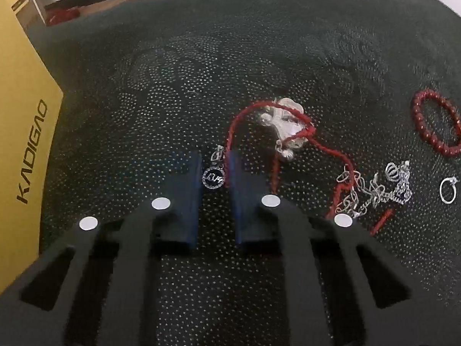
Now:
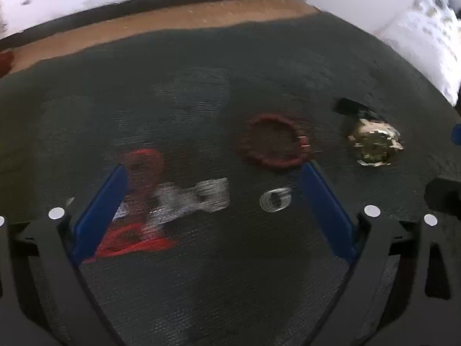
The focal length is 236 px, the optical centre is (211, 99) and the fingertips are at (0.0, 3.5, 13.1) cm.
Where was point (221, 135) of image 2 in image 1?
[394, 106]
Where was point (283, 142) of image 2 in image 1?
[445, 125]
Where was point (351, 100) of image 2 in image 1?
out of view
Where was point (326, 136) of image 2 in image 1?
out of view
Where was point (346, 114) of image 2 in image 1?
out of view
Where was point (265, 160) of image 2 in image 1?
[438, 142]
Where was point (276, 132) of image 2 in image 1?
[437, 113]
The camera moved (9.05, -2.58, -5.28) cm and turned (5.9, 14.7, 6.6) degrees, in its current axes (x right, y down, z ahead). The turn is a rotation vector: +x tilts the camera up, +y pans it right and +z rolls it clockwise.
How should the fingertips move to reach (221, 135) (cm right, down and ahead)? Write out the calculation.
Match in image 1: (394, 106)
Lens distortion: too large to triangulate
Estimated depth ≈ 22.1 cm
Right of the camera = (x - centre x) * depth / focal length = (221 - 211) * 22.1 / 236 = 0.9 cm
Down from the camera = (y - centre y) * depth / focal length = (135 - 99) * 22.1 / 236 = 3.4 cm
From the fingertips = (right, down, depth) - fingertips = (0.9, 3.4, 22.1) - (0.0, 3.5, 13.1) = (0.9, -0.1, 9.0) cm
Between the fingers? no
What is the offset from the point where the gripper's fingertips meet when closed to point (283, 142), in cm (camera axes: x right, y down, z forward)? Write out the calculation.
Match in image 1: (445, 125)
Lens distortion: too large to triangulate
Estimated depth ≈ 21.7 cm
Right of the camera ≈ 7.0 cm
Down from the camera ≈ 4.1 cm
From the fingertips = (right, down, depth) - fingertips = (7.0, 4.1, 21.7) - (0.0, 3.5, 13.1) = (7.0, 0.6, 8.6) cm
Between the fingers? no
